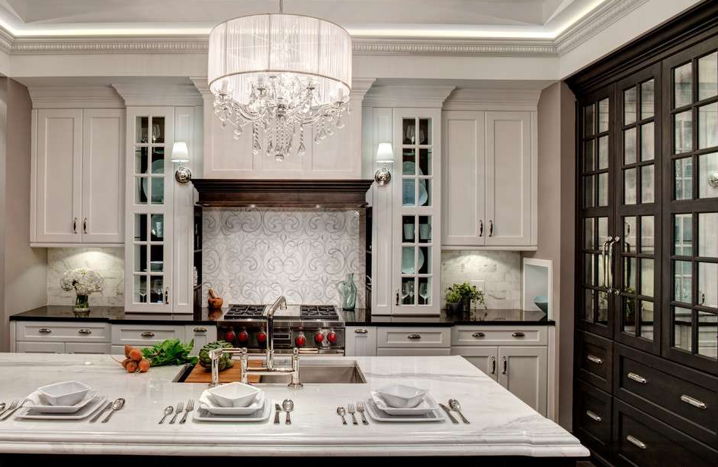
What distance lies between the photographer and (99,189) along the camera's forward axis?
403cm

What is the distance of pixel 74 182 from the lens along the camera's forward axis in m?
4.03

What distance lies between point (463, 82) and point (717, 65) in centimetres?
167

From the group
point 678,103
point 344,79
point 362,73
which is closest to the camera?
point 344,79

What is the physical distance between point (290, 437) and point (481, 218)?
2798 mm

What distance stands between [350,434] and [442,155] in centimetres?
278

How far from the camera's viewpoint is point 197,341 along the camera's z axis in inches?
146

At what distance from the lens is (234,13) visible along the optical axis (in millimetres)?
3721

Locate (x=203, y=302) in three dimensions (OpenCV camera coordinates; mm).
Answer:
(-1236, 548, 4290)

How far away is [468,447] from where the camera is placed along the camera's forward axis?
165 cm

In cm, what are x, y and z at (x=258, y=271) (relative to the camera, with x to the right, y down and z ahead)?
(-80, 30, 427)

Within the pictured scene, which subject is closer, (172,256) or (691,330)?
(691,330)

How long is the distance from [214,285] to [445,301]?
1.84m

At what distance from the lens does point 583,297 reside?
3.76 m

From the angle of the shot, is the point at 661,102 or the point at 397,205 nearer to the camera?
the point at 661,102

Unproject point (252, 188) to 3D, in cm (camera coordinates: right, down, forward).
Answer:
(-74, -31, 376)

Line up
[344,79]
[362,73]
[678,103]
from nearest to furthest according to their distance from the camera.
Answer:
[344,79] < [678,103] < [362,73]

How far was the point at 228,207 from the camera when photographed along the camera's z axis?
385 cm

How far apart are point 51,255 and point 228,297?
4.87ft

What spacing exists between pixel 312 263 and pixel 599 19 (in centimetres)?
258

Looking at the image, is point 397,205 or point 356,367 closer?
point 356,367

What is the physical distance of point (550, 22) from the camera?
3.69 meters

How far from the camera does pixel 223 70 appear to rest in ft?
7.48
